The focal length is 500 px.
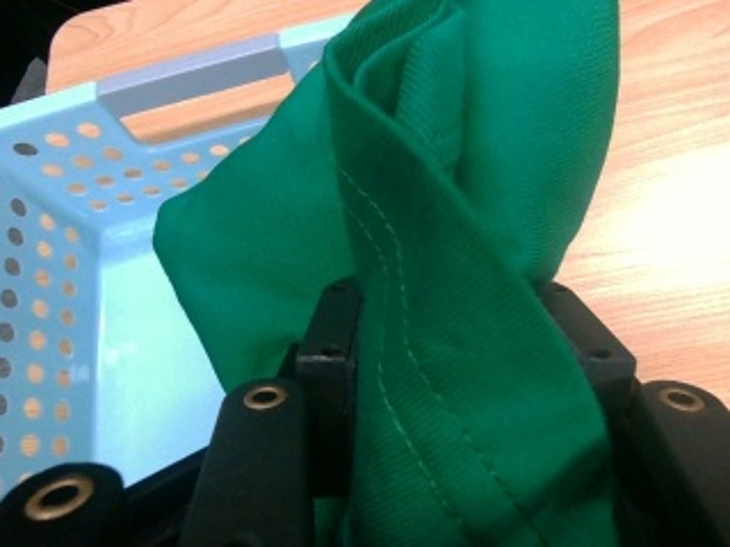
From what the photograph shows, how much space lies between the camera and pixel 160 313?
10.45 inches

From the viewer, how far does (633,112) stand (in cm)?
25.3

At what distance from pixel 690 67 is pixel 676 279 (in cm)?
12.5

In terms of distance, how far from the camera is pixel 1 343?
0.695ft

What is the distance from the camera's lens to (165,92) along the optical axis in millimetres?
214

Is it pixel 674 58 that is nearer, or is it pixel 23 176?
pixel 23 176

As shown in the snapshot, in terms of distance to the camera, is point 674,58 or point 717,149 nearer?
point 717,149

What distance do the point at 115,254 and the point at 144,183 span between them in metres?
0.05

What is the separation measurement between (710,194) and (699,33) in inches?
4.04

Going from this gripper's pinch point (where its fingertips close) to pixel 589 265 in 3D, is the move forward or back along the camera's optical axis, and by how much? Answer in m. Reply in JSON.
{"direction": "forward", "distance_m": 0.117}

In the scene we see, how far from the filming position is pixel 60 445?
22.7 centimetres

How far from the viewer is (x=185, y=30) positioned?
13.34 inches

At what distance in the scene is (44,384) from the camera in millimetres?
227

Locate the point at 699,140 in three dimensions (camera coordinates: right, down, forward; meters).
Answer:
(0.170, -0.068, 0.241)

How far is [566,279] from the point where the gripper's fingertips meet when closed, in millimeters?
142

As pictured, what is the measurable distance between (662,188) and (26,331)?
30.3cm

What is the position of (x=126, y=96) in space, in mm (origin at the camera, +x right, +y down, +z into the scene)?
(-100, -74, 214)

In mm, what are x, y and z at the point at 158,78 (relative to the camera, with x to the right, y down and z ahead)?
(-85, -80, 209)

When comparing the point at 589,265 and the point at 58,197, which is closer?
the point at 589,265

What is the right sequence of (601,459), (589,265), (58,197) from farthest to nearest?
(58,197) > (589,265) > (601,459)

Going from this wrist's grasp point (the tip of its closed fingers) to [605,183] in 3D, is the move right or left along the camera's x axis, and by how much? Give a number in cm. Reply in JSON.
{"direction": "right", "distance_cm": 10.5}

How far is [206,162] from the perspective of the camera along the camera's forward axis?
25.3 cm

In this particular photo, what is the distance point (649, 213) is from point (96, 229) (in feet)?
0.95

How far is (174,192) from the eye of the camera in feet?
0.88

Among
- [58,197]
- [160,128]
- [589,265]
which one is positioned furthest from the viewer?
[160,128]

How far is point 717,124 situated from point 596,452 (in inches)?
9.96

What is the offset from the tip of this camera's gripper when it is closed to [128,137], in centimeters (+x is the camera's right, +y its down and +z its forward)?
(-12.4, -7.0, 12.0)
